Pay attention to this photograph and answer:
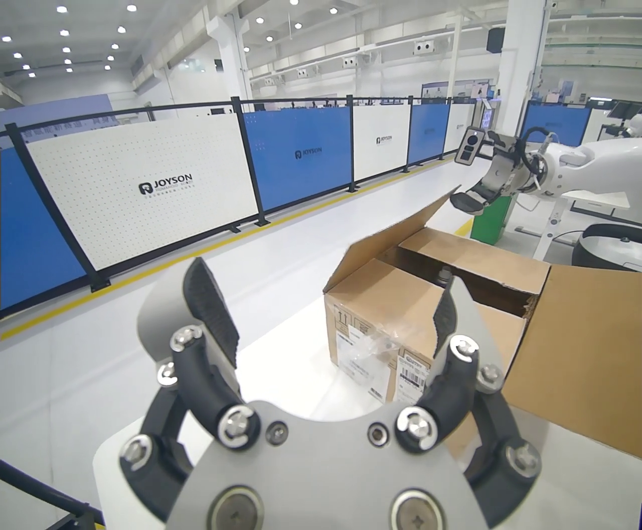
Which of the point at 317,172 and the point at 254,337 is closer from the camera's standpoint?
the point at 254,337

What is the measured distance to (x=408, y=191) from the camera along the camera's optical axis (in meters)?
3.212

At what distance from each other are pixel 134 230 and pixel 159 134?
0.772 m

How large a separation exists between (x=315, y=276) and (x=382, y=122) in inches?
107.80

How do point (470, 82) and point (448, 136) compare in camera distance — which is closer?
point (448, 136)

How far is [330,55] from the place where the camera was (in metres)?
7.558

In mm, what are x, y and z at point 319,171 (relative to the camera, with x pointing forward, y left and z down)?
(2916, 93, -1141)

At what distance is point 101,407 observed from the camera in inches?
39.66

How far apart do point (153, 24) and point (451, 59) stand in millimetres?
8449

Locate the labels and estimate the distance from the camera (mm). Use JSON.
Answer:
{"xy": [377, 364], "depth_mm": 333}

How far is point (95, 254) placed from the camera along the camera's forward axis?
1.735 m

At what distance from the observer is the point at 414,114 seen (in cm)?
369.5

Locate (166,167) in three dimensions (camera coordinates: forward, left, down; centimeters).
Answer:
(186.2, 129.3, -78.5)

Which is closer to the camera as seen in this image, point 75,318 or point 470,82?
point 75,318

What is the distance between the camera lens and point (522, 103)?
5304 millimetres

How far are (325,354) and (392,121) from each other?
12.625ft

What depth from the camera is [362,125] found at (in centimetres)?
308.6

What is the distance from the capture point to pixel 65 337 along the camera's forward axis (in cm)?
136.9
